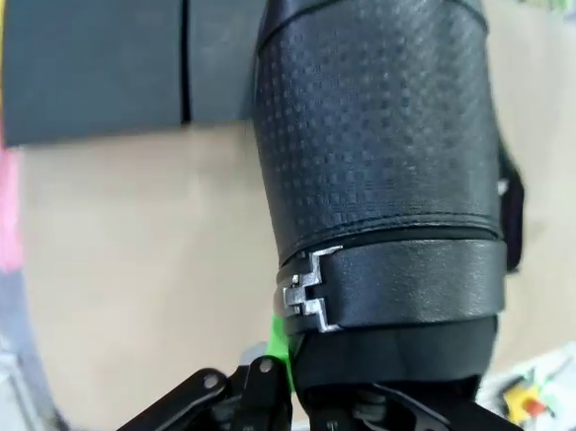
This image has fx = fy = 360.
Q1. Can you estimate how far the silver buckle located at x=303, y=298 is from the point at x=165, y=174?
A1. Estimated: 327 mm.

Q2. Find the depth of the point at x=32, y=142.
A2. Depth: 301 mm.

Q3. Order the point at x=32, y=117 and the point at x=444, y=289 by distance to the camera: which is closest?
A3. The point at x=444, y=289 sits closer.

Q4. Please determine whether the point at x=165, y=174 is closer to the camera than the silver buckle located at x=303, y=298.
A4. No.

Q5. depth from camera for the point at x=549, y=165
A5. About 452 mm.

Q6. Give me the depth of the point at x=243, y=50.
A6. 312 mm.

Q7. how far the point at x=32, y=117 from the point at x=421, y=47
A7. About 370 mm, straight-line.

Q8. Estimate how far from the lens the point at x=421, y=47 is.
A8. Depth: 86 mm.

